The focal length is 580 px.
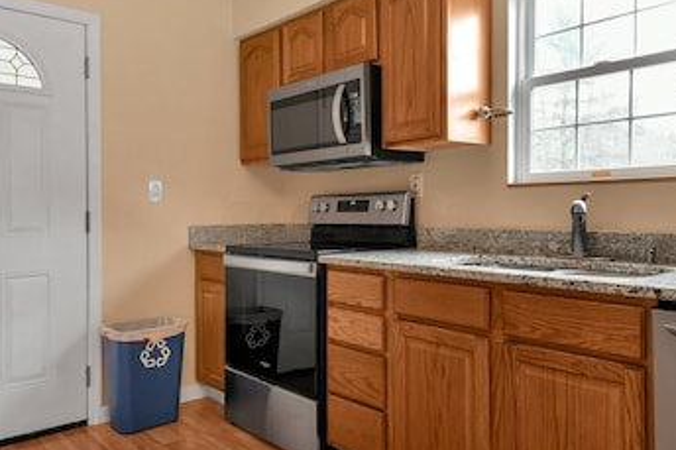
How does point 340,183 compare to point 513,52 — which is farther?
point 340,183

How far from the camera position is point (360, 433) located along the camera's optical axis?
7.62 ft

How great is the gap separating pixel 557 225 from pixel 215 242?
6.57ft

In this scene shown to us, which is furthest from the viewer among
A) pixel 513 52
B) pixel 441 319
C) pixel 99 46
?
pixel 99 46

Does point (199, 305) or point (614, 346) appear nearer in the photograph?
point (614, 346)

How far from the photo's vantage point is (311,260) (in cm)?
249

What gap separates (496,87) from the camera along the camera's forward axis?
8.33 ft

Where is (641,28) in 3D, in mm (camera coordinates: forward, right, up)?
(2162, 1135, 736)

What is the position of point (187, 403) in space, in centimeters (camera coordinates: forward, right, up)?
(335, -86, -102)

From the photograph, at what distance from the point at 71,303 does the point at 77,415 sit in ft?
1.89

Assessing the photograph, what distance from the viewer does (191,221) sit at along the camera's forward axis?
136 inches

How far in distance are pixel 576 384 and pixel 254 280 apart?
1647 mm

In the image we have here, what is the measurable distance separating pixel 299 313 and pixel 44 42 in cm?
185

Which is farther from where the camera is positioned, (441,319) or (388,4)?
(388,4)

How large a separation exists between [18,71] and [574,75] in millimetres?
2553

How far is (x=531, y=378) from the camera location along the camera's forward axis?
1724 millimetres

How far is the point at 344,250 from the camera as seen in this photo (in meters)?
2.61

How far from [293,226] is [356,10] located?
145 cm

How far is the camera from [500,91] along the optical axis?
2.52 metres

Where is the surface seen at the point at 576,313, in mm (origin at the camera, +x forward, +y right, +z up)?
(1595, 653, -241)

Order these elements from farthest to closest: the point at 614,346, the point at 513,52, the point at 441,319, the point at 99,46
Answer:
the point at 99,46 → the point at 513,52 → the point at 441,319 → the point at 614,346

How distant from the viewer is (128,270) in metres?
3.19

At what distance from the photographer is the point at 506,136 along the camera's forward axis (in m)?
2.50
